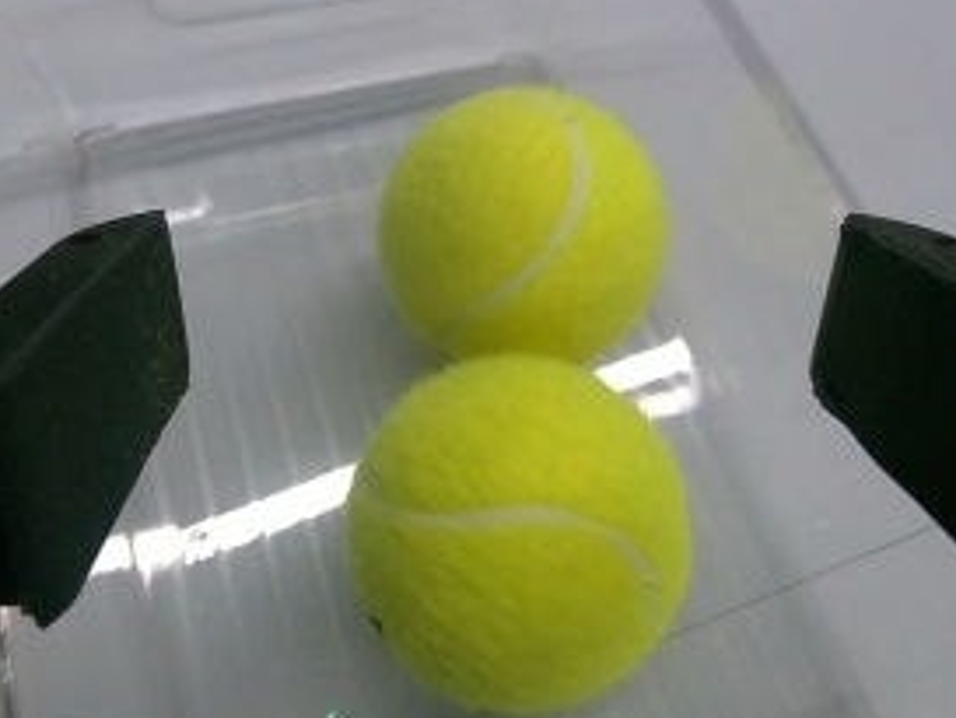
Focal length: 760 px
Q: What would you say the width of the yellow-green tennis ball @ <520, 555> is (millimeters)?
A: Approx. 62 mm.
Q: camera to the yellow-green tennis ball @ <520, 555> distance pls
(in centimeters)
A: Approx. 12.5 cm.
